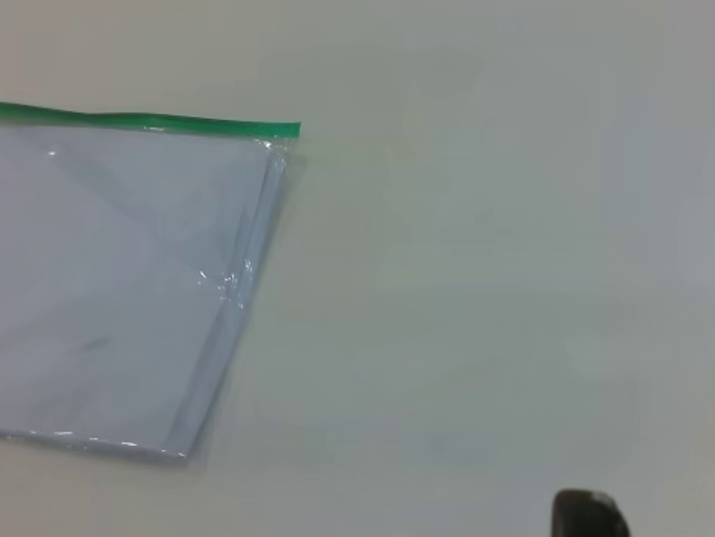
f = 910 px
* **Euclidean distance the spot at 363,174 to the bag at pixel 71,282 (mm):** 197
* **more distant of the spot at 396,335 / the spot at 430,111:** spot at 430,111
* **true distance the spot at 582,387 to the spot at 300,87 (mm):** 292
